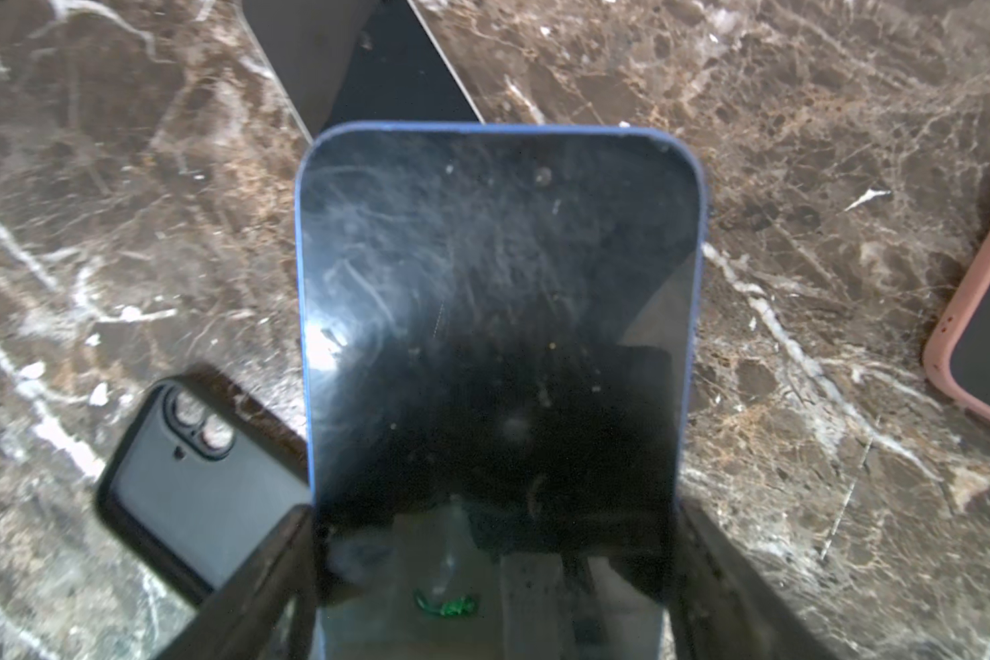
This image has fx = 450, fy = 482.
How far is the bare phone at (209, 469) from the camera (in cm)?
20.5
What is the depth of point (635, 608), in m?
0.09
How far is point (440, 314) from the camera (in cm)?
7.9
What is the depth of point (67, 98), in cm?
23.0
